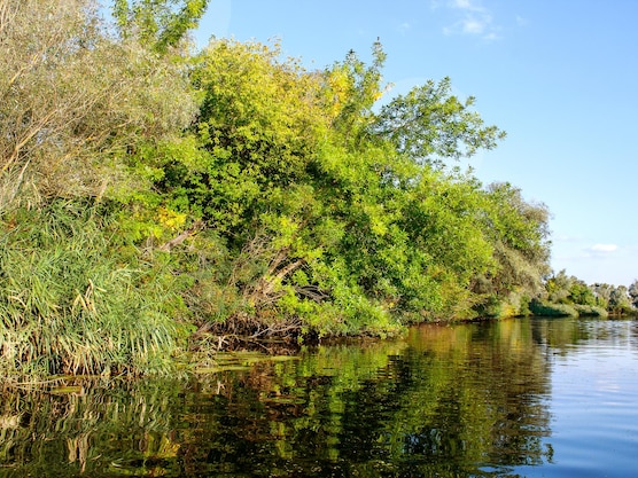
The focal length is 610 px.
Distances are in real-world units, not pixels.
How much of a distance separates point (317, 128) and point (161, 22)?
30.7 feet

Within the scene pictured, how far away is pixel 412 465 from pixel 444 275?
892 inches

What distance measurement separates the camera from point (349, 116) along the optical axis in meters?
31.4

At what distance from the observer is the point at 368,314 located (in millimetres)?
26924

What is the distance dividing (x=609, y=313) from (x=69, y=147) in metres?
75.4

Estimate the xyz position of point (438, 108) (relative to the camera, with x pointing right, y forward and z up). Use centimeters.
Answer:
(628, 3205, 685)

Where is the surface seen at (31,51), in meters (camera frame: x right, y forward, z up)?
(-8.33, 17.64, 5.45)

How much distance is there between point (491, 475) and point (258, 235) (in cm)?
1890

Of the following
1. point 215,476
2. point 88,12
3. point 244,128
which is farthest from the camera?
point 244,128

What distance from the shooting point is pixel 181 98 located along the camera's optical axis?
70.1 feet

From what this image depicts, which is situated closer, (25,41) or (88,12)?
(25,41)

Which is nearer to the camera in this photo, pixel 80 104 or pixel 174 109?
pixel 80 104

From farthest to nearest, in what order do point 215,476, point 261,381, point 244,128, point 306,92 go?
point 306,92 → point 244,128 → point 261,381 → point 215,476

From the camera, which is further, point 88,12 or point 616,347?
point 616,347

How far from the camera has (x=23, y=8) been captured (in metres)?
17.5

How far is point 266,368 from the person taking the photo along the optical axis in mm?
19176

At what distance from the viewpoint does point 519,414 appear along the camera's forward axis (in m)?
12.8

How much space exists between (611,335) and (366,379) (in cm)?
2920

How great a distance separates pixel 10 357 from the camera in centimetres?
1325

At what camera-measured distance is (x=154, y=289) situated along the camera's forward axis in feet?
59.8

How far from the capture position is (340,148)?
91.4 ft

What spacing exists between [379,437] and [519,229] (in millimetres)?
29166

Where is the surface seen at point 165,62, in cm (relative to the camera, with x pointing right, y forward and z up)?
(-611, 2433, 705)
